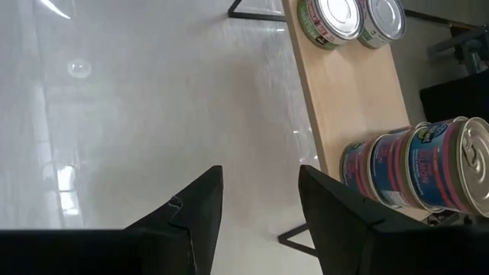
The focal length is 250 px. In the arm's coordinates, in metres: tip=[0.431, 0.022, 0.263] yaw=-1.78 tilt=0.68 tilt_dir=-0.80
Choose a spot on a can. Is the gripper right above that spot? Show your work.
Can: at (331, 26)
Going straight down, the gripper lands at: (169, 182)
Offset right in the image ≈ 0.149 m
Offset up in the image ≈ 0.182 m
Image right, in the arm's axes = (cos(yaw), sin(yaw)) = (cos(-1.78), sin(-1.78)) = (-0.208, -0.978)
Image up, in the arm's axes = (-sin(yaw), cos(yaw)) = (0.978, -0.208)
Move = offset right * image right + offset up * image up = 0.149 * (-0.208, -0.978) + 0.182 * (0.978, -0.208) = (0.147, -0.184) m
Target = tip + move = (0.431, 0.022) + (0.147, -0.184) = (0.578, -0.162) m
Length of the move = sqrt(0.147^2 + (-0.184)^2) = 0.236 m
Lined up (within 0.02 m)? 0.236 >= 0.02, so no
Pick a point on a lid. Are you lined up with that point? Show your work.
Lid: at (340, 14)
Going straight down, the gripper lands at: (169, 182)
Offset right in the image ≈ 0.162 m
Offset up in the image ≈ 0.201 m
Image right, in the arm's axes = (cos(yaw), sin(yaw)) = (cos(-1.78), sin(-1.78)) = (-0.208, -0.978)
Image up, in the arm's axes = (-sin(yaw), cos(yaw)) = (0.978, -0.208)
Move = offset right * image right + offset up * image up = 0.162 * (-0.208, -0.978) + 0.201 * (0.978, -0.208) = (0.163, -0.200) m
Target = tip + move = (0.431, 0.022) + (0.163, -0.200) = (0.594, -0.178) m
Length of the move = sqrt(0.163^2 + (-0.200)^2) = 0.258 m
Lined up (within 0.02 m)? 0.258 >= 0.02, so no
